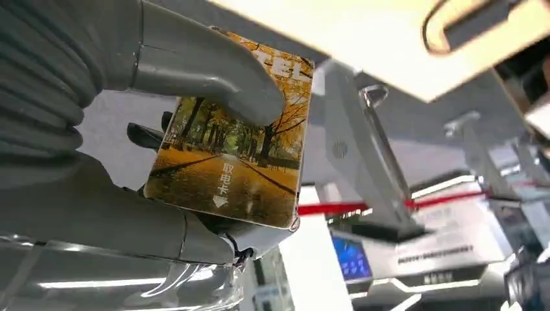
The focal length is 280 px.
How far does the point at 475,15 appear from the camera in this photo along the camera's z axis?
35.1cm

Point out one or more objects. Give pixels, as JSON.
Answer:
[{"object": "card", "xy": [237, 146]}]

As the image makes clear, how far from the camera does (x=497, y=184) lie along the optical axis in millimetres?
2649
